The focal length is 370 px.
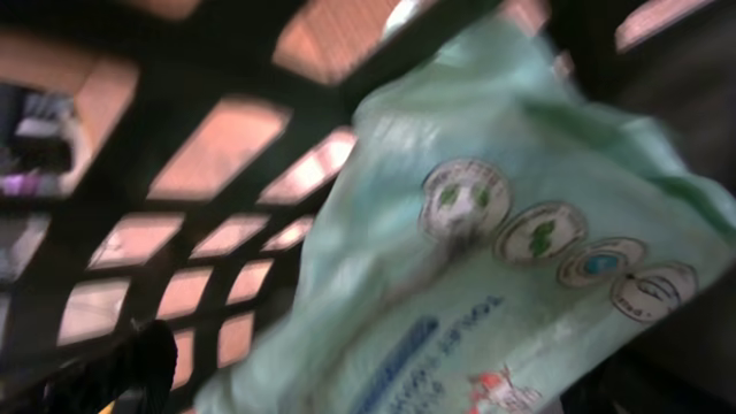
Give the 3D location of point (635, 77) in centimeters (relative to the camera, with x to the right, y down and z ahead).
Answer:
(6.2, -3.0, 8.6)

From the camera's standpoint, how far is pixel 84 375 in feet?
0.212

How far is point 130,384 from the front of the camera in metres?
0.072

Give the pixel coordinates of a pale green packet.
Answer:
(495, 230)

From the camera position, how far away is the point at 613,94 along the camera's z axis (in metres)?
0.088

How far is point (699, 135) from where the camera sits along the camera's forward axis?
82 millimetres

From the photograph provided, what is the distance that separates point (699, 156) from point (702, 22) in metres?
0.029

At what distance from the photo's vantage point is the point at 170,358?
0.086 metres

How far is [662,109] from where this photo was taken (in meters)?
0.085

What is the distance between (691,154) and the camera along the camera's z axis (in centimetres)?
8.3

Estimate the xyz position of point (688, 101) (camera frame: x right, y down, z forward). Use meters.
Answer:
(0.071, -0.024, 0.082)

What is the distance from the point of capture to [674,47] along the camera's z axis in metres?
0.082

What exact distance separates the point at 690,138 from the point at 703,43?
2.0 centimetres
